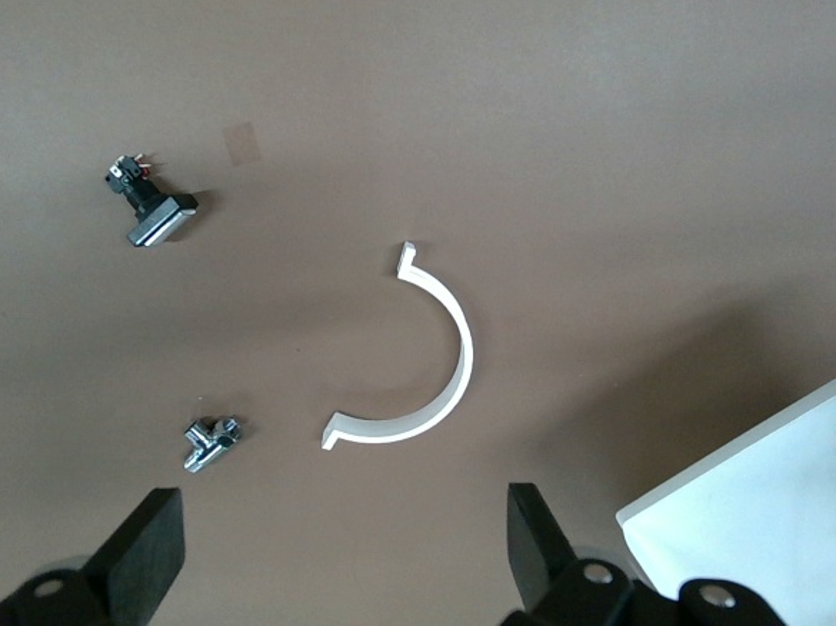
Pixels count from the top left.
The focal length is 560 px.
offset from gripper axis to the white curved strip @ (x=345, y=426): Left by 2.3 cm, down by 8.6 cm.
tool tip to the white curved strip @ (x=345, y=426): 32.6 cm.
